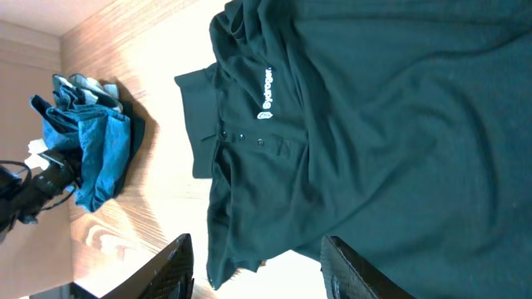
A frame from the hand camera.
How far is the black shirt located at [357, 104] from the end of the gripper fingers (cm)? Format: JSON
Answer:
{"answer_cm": 28.3}
